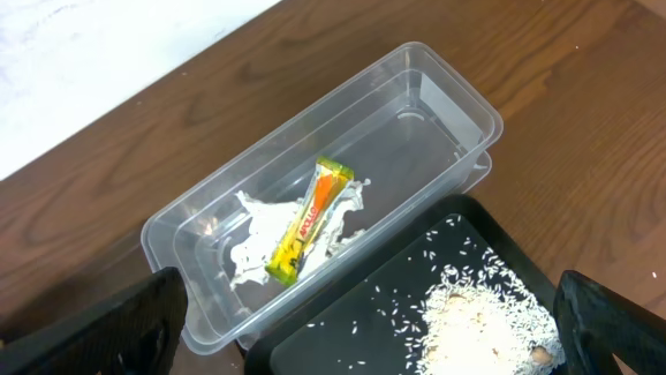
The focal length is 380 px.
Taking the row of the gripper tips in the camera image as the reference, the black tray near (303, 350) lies below it.
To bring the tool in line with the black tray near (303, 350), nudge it left.
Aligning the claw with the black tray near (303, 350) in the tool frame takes 0.063 m left and 0.247 m down.
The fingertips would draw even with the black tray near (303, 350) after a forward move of 0.188 m.
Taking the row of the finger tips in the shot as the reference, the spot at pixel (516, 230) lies above it.
